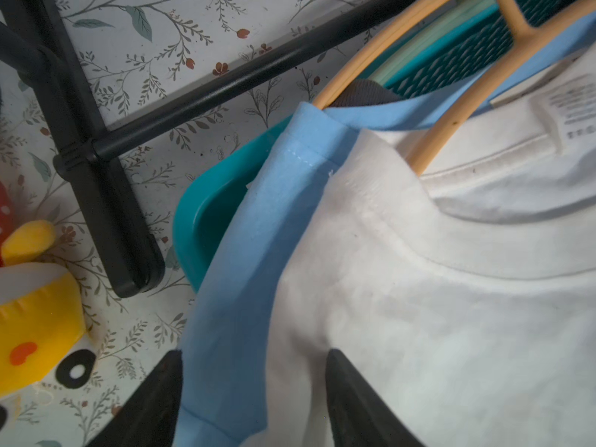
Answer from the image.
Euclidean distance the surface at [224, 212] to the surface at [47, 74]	19.6 centimeters
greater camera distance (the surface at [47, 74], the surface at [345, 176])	the surface at [47, 74]
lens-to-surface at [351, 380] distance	7.3 centimeters
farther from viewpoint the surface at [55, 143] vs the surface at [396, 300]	the surface at [55, 143]
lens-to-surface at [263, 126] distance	23.3 centimeters
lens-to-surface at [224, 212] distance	13.2 centimeters
